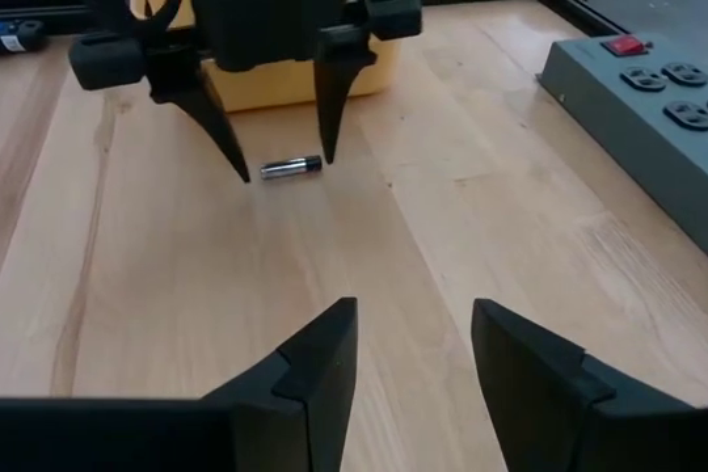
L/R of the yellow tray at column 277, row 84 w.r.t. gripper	Left.
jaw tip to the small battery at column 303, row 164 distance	21.3 centimeters.
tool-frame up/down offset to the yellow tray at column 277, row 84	Up: 5.2 centimeters.
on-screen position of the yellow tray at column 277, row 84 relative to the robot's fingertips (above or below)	Above.
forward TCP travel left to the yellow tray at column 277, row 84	25.2 centimeters.
